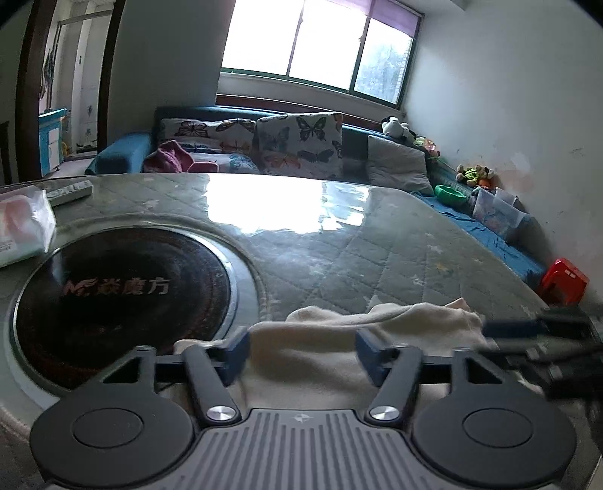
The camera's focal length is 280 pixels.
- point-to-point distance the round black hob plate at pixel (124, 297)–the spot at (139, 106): 186 cm
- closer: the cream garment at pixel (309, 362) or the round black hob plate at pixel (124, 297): The cream garment
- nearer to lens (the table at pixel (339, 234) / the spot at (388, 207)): The table at pixel (339, 234)
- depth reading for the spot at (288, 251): 32 cm
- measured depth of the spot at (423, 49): 222 cm
